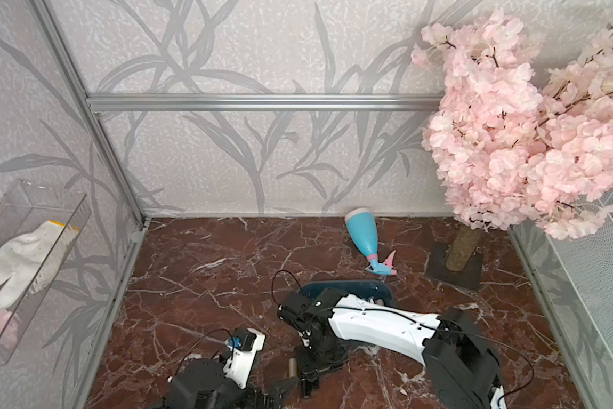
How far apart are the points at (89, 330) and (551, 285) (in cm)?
125.4
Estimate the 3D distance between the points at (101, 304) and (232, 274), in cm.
35.9
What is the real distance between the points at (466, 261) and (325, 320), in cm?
57.2
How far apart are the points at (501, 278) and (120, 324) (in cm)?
102.5
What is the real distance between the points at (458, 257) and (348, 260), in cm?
29.6
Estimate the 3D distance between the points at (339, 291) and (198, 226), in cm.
67.6
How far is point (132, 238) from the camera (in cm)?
122.6
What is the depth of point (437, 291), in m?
1.06
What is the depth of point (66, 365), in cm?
91.7
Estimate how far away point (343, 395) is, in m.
0.88
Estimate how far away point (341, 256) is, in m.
1.13
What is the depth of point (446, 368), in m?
0.51
